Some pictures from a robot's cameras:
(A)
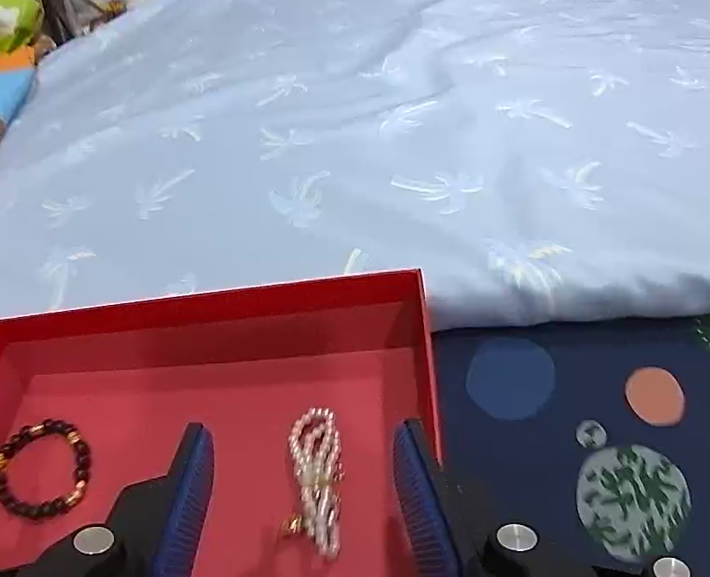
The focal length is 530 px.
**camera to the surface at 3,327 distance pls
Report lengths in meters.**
0.255 m.

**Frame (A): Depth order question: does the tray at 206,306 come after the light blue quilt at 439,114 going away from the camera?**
No.

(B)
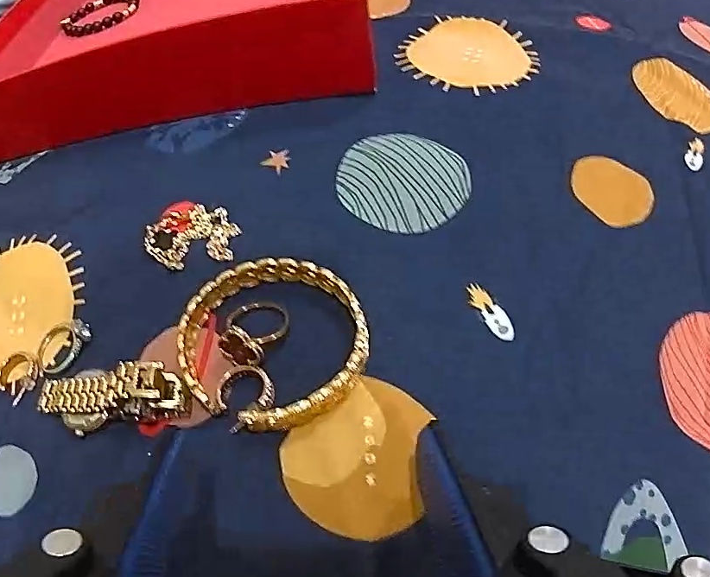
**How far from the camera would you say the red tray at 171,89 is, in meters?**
0.217 m.

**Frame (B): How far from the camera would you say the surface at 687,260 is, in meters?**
0.164 m.

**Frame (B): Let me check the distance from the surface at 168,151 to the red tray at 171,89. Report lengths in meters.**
0.029 m.

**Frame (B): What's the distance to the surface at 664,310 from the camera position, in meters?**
0.155 m.

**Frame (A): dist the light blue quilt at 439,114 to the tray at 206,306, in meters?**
0.211 m.

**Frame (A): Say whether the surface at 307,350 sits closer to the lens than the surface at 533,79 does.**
Yes.

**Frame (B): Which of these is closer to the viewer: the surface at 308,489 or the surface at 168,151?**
The surface at 308,489.

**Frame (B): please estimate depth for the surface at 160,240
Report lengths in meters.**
0.192 m.

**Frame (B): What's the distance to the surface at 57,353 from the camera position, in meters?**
0.170 m.

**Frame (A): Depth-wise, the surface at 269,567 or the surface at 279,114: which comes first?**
The surface at 269,567.

